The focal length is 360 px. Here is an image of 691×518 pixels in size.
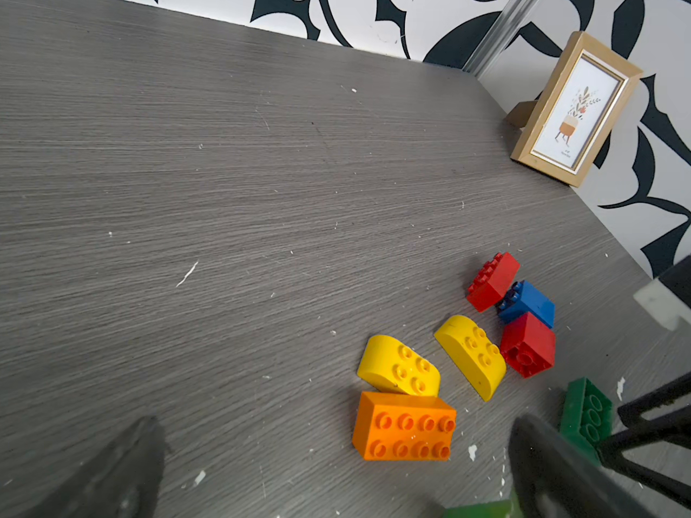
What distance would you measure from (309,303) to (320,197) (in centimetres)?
11.3

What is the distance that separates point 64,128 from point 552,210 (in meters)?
0.625

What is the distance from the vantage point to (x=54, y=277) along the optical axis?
0.691 feet

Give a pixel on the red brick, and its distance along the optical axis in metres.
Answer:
(492, 281), 0.351 metres

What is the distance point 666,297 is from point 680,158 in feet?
1.616

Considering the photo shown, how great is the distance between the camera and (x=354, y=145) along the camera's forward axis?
16.86 inches

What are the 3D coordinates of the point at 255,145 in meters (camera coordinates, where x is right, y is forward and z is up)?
(-0.089, 0.350, 0.106)

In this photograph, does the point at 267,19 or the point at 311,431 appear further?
the point at 267,19

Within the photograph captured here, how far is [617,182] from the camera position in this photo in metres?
0.663

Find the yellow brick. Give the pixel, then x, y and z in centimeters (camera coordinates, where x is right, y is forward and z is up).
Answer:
(398,367), at (3.7, 26.2, -7.0)

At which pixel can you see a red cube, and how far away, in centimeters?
(527, 343), 32.7 centimeters

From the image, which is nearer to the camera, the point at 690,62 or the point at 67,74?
the point at 67,74

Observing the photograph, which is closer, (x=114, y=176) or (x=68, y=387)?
(x=68, y=387)

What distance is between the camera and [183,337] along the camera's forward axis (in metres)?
0.227

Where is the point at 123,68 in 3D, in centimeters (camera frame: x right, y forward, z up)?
(-21.1, 32.5, 17.0)

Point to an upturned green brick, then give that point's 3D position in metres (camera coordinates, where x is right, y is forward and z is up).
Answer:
(585, 418), at (0.204, 0.330, -0.126)

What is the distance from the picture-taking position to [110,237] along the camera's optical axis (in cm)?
23.8

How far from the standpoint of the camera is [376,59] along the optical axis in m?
0.595

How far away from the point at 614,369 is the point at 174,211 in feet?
1.566

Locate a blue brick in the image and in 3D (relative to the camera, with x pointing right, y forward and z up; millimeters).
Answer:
(527, 304), at (173, 358, -39)

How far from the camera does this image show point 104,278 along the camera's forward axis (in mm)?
223

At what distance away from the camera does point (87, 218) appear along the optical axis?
0.237 metres

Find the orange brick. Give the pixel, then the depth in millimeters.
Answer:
(405, 426), 234 millimeters
